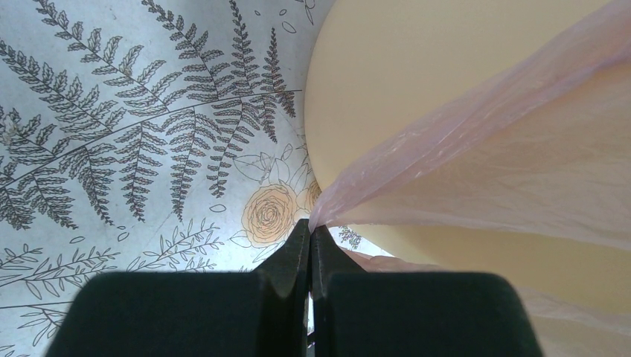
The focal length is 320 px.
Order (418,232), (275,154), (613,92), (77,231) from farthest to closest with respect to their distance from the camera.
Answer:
(275,154)
(418,232)
(77,231)
(613,92)

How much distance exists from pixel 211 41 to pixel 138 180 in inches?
2.86

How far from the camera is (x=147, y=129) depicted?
0.140 meters

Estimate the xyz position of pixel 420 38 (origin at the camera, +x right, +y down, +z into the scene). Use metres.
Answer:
(0.048, -0.067, 0.148)

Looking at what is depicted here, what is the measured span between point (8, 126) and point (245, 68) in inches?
3.80

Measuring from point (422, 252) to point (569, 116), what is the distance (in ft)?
0.279

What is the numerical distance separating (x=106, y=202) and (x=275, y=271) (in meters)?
0.096

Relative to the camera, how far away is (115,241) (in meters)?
0.142

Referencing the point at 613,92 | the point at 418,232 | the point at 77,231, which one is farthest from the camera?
the point at 418,232

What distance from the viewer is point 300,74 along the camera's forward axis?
0.187 meters

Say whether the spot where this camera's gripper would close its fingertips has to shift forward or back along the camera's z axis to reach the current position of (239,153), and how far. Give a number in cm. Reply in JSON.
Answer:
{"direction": "forward", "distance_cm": 2.3}

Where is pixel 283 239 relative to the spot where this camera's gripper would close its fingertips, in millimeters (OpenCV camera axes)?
(-20, 19, 60)

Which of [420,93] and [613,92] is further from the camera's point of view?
[420,93]

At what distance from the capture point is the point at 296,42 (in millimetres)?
179

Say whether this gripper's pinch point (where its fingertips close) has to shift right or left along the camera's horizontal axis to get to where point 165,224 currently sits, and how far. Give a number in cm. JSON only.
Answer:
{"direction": "left", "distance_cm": 7.2}

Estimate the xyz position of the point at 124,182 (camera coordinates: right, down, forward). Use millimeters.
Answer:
(-84, 0, 139)

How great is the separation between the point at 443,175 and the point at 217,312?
0.419ft

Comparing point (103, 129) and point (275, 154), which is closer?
point (103, 129)

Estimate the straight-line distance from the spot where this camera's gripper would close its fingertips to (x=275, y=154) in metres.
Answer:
0.057

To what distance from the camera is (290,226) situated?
8.28 inches

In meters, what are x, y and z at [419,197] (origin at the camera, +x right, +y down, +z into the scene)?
(0.046, 0.007, 0.145)

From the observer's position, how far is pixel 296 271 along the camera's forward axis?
0.083 meters

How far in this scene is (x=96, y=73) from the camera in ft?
0.404

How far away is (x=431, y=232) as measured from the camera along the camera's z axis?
15.3cm

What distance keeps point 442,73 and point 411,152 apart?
39mm

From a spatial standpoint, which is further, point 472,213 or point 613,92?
point 472,213

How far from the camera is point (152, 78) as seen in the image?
137 millimetres
